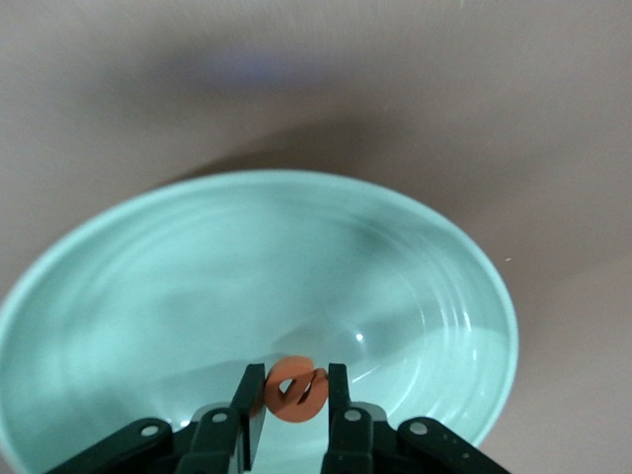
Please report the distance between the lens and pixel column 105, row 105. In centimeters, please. 11.9 centimetres.
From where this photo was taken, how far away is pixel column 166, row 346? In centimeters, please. 15.6 centimetres.
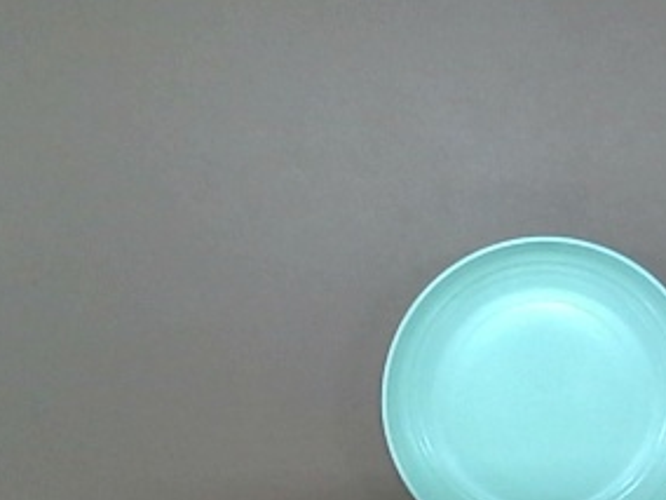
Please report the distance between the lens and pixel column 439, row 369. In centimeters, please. 55.8 centimetres.
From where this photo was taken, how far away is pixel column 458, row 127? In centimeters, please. 57.1 centimetres.
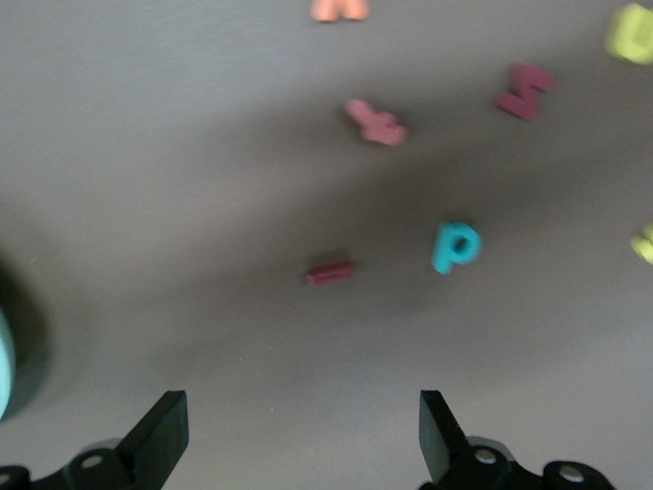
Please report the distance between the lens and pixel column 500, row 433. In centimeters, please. 33.5 centimetres.
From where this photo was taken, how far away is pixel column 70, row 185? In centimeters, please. 21.8 centimetres.
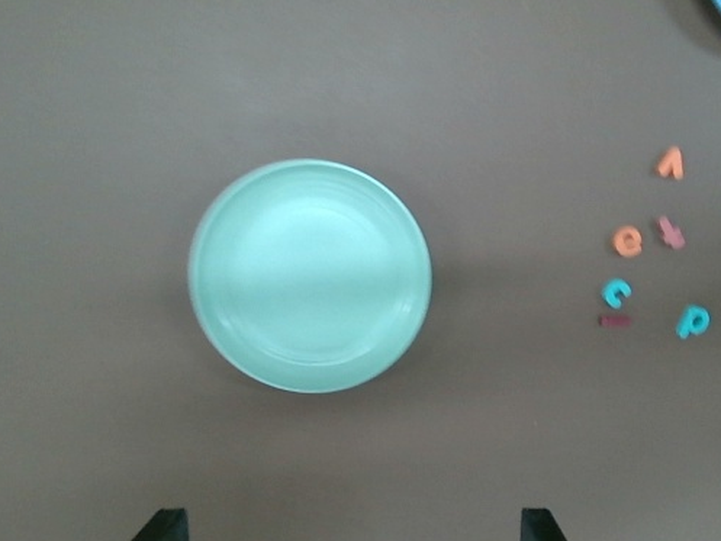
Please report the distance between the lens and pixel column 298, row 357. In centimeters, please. 49.9 centimetres.
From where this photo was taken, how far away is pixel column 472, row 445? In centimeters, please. 53.6 centimetres.
